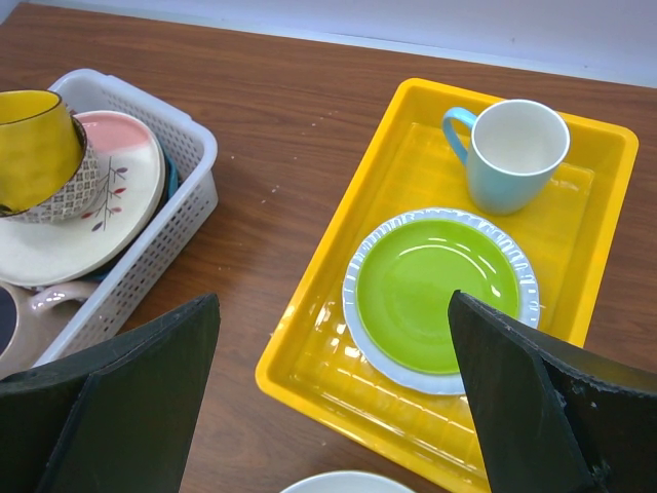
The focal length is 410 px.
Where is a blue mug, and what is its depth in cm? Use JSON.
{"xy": [518, 146], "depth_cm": 39.6}
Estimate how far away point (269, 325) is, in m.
0.44
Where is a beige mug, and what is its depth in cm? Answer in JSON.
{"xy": [33, 317], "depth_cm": 35.9}
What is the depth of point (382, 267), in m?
0.41
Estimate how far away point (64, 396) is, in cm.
6.6
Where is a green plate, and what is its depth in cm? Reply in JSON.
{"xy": [427, 259], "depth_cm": 41.0}
